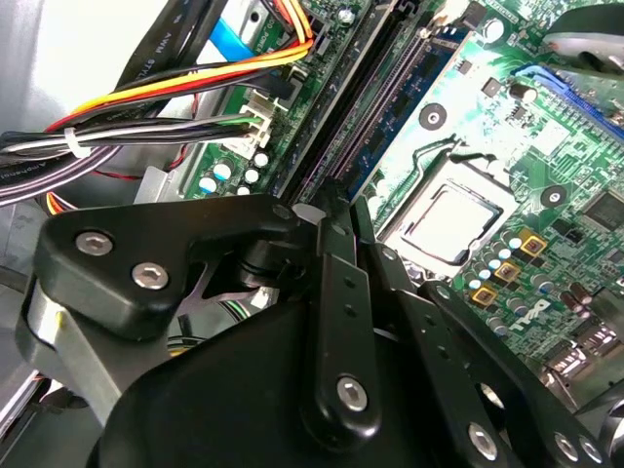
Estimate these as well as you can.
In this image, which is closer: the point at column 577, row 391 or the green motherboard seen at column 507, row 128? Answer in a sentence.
Of the point at column 577, row 391 and the green motherboard seen at column 507, row 128, the camera is closer to the green motherboard seen at column 507, row 128.
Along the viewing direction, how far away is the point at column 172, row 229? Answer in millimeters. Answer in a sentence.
The depth of the point at column 172, row 229 is 87 mm.
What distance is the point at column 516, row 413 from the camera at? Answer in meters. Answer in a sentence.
The point at column 516, row 413 is at a depth of 0.087 m.
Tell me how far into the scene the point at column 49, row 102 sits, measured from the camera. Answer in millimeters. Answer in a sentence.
The distance between the lens and the point at column 49, row 102 is 181 mm.
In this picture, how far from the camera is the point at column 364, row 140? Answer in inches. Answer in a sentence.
The camera is separated from the point at column 364, row 140 by 6.6 in.
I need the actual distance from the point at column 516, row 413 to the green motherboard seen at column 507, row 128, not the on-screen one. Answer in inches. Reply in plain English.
Straight-line distance, the point at column 516, row 413 to the green motherboard seen at column 507, row 128: 5.0 in.
